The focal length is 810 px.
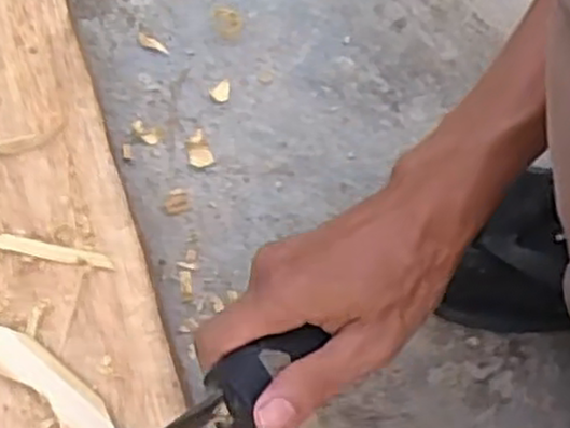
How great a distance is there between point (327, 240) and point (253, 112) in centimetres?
21.3

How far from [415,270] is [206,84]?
26.8 centimetres

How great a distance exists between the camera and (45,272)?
0.479 metres

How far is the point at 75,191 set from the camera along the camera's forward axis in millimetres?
501

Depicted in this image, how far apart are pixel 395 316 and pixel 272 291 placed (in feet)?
0.189

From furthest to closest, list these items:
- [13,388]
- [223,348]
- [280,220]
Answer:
1. [280,220]
2. [13,388]
3. [223,348]

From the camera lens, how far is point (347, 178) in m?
0.562

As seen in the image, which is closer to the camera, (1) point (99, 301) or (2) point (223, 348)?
(2) point (223, 348)

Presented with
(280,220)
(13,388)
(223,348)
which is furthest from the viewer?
(280,220)

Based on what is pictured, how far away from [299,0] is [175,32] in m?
0.098

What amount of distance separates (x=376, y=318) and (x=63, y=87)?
0.273 metres

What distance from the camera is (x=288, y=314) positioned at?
1.205ft

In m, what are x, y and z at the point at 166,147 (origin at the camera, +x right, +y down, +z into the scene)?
(-0.084, -0.047, 0.566)

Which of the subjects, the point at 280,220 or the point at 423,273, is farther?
the point at 280,220

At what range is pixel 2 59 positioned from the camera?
1.732 ft

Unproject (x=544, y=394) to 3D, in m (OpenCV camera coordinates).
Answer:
(0.158, 0.110, 0.514)

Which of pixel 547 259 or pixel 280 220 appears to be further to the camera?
pixel 280 220

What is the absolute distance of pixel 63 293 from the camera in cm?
47.4

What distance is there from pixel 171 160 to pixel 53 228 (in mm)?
106

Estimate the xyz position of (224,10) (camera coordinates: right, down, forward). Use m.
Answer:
(-0.046, -0.154, 0.609)

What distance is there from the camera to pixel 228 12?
60.8cm

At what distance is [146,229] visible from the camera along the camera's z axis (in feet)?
1.786

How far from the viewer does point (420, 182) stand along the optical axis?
399 mm
